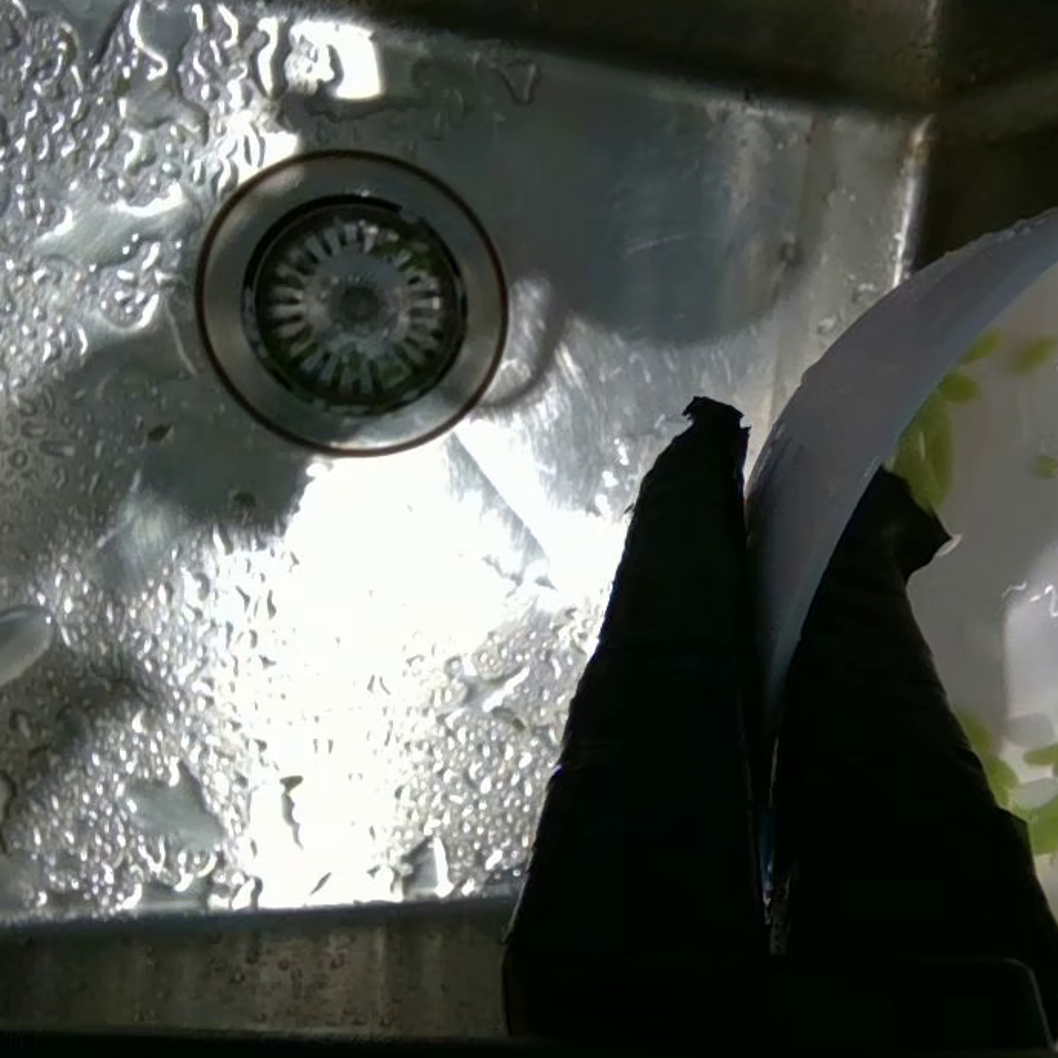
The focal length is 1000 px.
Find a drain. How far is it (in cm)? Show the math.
Pixel: (350, 284)
Endpoints: (198, 304), (502, 304)
Size in pixels = 502 − 198 = 304 px
Actual size ≈ 11.9 cm
Distance from the camera = focal length × actual size / size in pixels = 1000 × 11.9 / 304 = 39.1 cm
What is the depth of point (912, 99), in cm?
42.0
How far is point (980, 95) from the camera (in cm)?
38.6
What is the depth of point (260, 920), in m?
0.445
